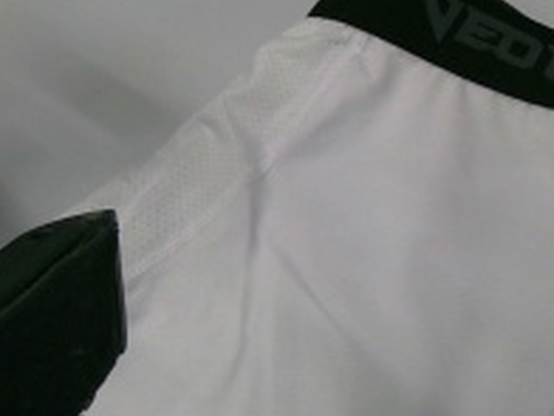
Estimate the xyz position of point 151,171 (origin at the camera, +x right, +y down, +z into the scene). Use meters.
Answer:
(-0.046, -0.014, 0.239)

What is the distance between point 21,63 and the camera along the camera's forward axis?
1.115 ft

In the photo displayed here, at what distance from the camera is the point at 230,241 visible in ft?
0.706

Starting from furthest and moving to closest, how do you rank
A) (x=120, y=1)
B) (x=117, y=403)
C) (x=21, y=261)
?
(x=120, y=1) → (x=117, y=403) → (x=21, y=261)

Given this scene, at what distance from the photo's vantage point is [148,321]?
0.206 meters

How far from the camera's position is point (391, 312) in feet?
0.595

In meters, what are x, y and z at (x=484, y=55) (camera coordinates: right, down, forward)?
(0.072, -0.053, 0.204)

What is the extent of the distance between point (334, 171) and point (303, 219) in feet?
0.068

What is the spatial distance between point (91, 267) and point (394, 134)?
14.6 centimetres

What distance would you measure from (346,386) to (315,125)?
0.299ft

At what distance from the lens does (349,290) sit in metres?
0.190

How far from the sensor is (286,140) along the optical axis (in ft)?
0.724

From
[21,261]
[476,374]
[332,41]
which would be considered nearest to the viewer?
[21,261]

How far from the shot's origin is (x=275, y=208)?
21.9cm

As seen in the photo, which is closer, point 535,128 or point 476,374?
point 476,374

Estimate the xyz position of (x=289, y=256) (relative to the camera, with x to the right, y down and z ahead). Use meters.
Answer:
(0.005, 0.016, 0.205)

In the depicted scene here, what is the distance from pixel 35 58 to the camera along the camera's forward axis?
339mm

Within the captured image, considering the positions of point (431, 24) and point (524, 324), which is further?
point (431, 24)

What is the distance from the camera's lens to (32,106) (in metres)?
0.310

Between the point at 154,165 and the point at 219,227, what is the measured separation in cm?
4.0

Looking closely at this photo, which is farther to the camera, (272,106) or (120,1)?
(120,1)

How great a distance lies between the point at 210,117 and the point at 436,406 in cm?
13.1

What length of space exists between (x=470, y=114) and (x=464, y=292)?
6.1 centimetres
